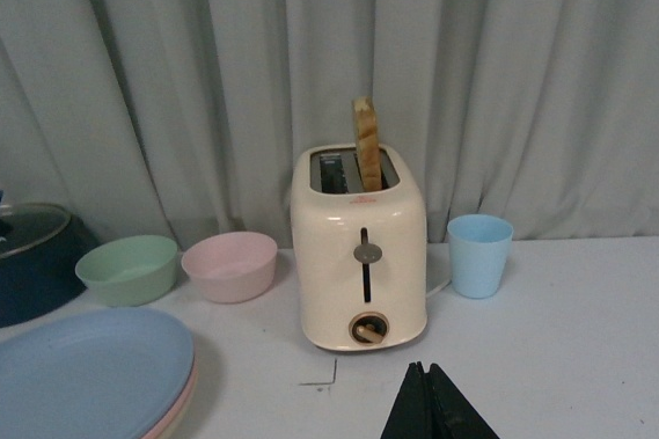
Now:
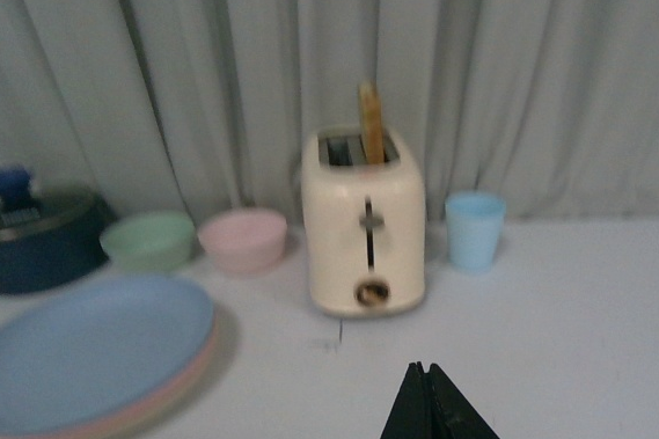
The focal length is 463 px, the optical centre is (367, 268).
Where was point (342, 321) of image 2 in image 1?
[336, 357]
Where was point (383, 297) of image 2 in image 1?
[382, 332]
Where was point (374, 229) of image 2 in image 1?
[371, 260]
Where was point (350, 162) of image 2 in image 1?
[344, 184]
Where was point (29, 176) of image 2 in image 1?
[0, 200]
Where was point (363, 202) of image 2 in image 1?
[358, 229]
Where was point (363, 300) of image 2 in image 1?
[359, 336]
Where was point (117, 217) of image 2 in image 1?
[96, 240]
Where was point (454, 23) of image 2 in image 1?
[456, 33]
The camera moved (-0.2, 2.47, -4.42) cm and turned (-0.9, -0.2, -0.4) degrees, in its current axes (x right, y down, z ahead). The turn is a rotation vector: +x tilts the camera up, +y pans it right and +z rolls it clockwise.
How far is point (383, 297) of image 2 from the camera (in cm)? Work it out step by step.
In image 1: (382, 332)
Lens distortion: small
Without the rotation = (382, 332) rotated by (0.9, 0.2, 0.4) degrees = (383, 325)
Disparity in y = 325 − 297 = 28 px
Pixels from centre = 325 − 268 = 57 px
Depth = (focal length × move down − pixels from centre × move ahead) / disparity = (463 × 2.47 − 57 × (-4.42)) / 28 = (1143.61 − (-251.94)) / 28 = 1395.55 / 28 = 49.8 cm
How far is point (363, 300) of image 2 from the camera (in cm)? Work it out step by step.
In image 1: (359, 336)
Lens distortion: small
Without the rotation = (359, 336) rotated by (0.9, 0.2, 0.4) degrees = (360, 329)
Disparity in y = 329 − 300 = 29 px
Pixels from centre = 329 − 268 = 61 px
Depth = (focal length × move down − pixels from centre × move ahead) / disparity = (463 × 2.47 − 61 × (-4.42)) / 29 = (1143.61 − (-269.62)) / 29 = 1413.23 / 29 = 48.7 cm
